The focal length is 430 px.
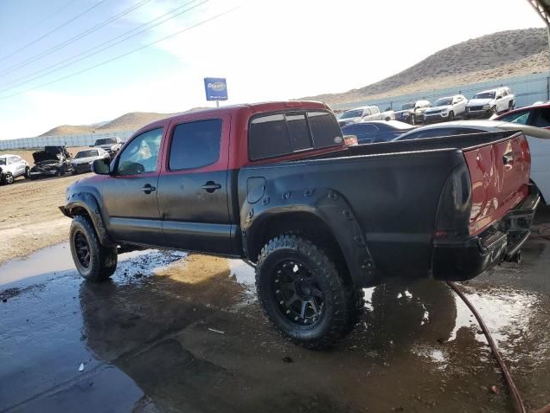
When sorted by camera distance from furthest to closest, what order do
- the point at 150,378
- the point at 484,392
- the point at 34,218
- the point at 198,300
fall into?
1. the point at 34,218
2. the point at 198,300
3. the point at 150,378
4. the point at 484,392

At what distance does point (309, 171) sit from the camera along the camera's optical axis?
3.18m

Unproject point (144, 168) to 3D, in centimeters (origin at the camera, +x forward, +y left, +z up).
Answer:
(479, 146, 43)

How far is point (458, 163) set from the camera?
2569mm

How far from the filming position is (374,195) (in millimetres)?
2885

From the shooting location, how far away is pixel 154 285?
5448 mm

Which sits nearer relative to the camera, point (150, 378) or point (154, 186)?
point (150, 378)

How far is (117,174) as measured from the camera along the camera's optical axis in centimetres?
514

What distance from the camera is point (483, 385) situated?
2.79 m

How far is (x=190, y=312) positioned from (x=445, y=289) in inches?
103

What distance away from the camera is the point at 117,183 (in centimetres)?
511

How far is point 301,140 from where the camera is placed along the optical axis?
4.43 m

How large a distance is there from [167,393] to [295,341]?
3.43 ft

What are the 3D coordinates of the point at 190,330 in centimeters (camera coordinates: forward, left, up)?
(405, 80, -117)

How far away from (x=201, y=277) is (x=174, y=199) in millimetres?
1577

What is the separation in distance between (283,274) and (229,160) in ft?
3.65

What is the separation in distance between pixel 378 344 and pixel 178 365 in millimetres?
1616

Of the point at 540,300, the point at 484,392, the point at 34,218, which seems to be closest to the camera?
the point at 484,392

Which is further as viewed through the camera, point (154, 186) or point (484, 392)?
point (154, 186)

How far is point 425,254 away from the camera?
9.09 ft

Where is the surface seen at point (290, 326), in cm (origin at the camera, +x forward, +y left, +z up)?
(349, -13, -98)

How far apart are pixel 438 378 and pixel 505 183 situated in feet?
4.96

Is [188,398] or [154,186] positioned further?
[154,186]
